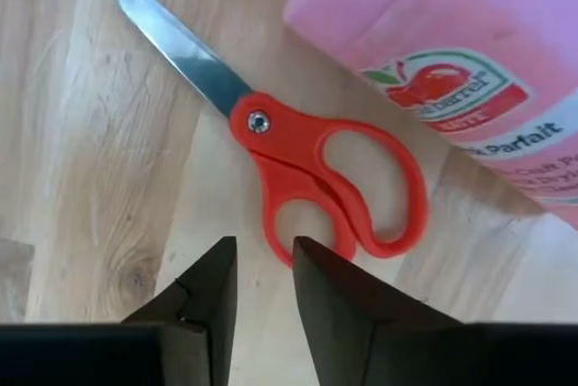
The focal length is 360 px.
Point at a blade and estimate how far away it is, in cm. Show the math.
Pixel: (219, 84)
Opposite edges: (168, 59), (193, 33)
Size in pixels = √((193 − 168)² + (59 − 33)²) = 36 px
Physical size ≈ 1.1 cm
Distance from the camera = focal length × physical size / size in pixels = 360 × 1.1 / 36 = 11.0 cm
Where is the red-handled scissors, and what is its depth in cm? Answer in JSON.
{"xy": [282, 134], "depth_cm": 11.7}
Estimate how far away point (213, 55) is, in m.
0.111
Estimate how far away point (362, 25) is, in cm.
8.1
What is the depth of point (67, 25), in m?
0.107
